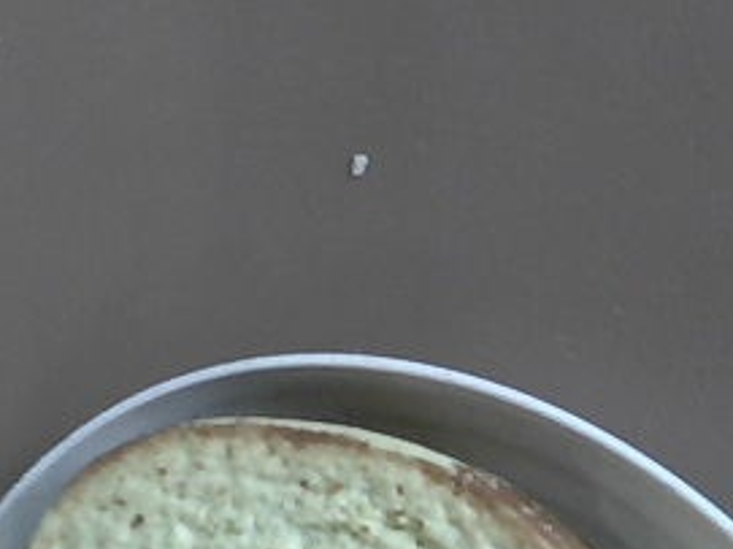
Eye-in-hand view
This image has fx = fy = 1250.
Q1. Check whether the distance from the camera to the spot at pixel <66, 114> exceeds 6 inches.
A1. Yes.

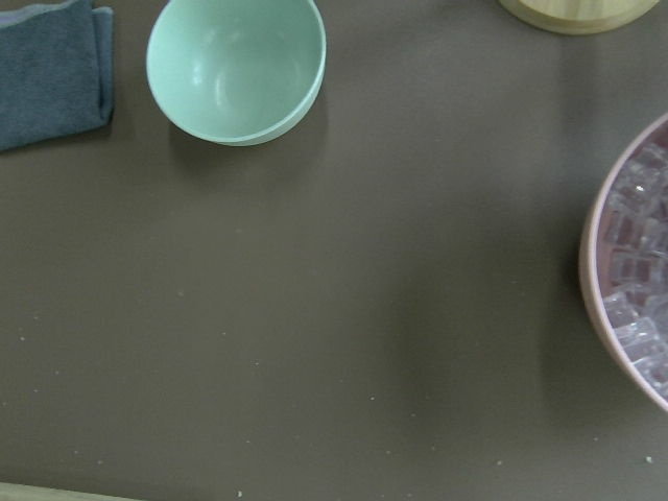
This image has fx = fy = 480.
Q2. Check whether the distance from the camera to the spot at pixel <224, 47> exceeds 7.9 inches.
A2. Yes.

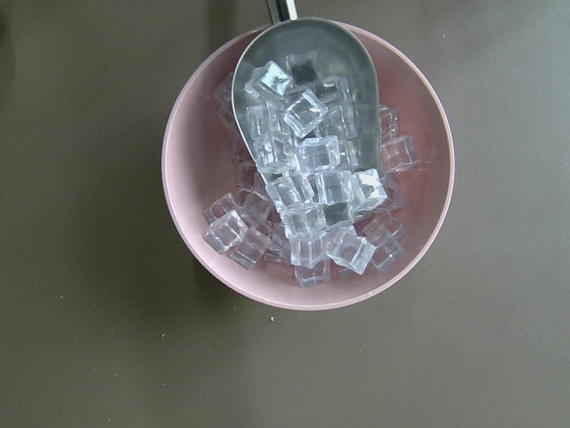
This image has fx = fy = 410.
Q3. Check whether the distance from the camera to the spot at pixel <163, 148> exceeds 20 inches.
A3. No.

